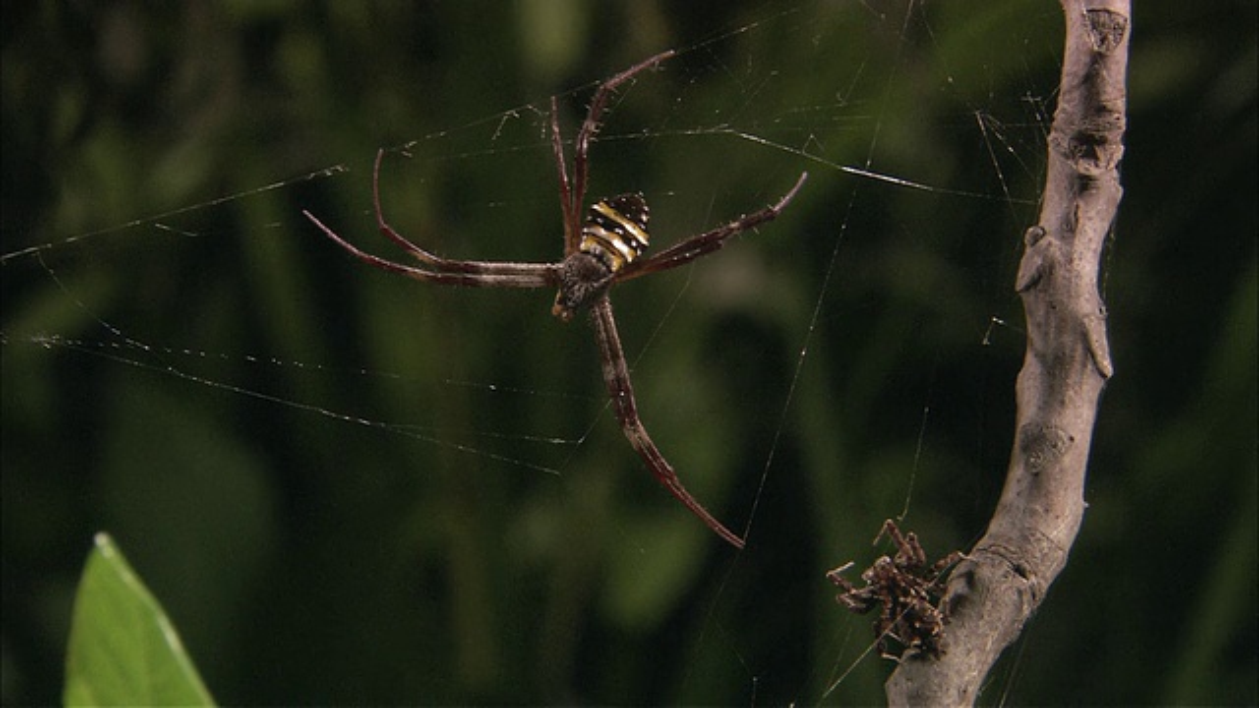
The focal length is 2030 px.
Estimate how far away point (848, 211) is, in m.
0.235
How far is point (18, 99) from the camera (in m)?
0.213
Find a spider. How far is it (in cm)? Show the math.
Pixel: (583, 268)
Edge pixels: (382, 150), (740, 547)
Apparent span = √((740 − 382)² + (547 − 150)²) = 535 px
Actual span ≈ 5.2 cm
Depth = focal length × actual span / apparent span = 2030 × 5.2 / 535 = 19.7 cm
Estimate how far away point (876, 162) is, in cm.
22.4
